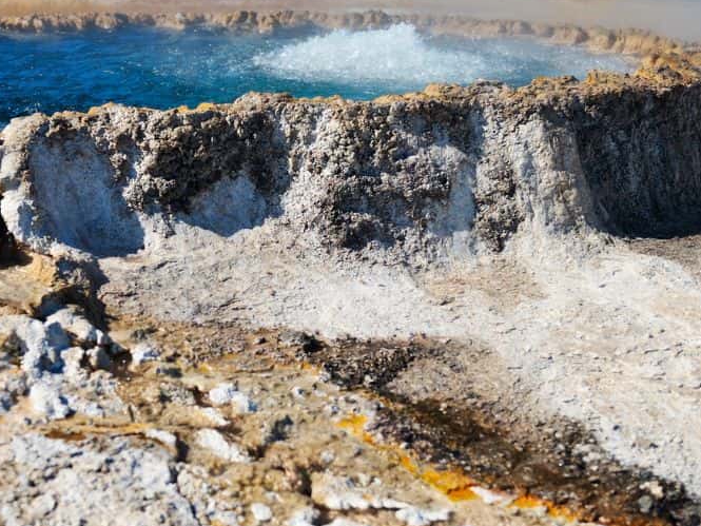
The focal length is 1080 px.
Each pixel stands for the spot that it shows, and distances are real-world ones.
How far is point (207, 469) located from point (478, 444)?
195 centimetres

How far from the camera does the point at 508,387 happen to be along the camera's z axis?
26.4 feet

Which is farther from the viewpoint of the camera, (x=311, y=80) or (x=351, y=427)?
(x=311, y=80)

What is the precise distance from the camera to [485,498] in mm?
6773

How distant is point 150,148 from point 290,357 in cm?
251

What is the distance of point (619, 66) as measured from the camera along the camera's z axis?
51.7ft

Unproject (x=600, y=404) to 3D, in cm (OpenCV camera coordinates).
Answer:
(179, 101, 785)

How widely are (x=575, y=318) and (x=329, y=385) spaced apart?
2357 mm

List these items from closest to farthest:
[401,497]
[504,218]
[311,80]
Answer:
[401,497]
[504,218]
[311,80]

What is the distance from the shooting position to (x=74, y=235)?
909cm

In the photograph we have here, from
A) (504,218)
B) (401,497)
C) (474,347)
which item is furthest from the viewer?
(504,218)

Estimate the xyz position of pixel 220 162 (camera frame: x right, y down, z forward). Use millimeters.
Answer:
(-1170, -903, 9665)

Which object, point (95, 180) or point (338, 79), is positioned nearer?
point (95, 180)

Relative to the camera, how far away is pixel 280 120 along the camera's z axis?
9795 mm

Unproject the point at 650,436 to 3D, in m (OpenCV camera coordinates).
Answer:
(2.05, 1.19, 7.52)

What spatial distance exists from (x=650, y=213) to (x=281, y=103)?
162 inches

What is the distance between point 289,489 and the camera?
645 cm

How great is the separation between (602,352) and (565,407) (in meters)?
0.87

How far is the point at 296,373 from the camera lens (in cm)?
794

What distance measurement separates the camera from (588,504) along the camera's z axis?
271 inches

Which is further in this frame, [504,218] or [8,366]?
[504,218]

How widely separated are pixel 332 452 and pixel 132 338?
1.98m

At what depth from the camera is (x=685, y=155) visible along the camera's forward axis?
12.0m
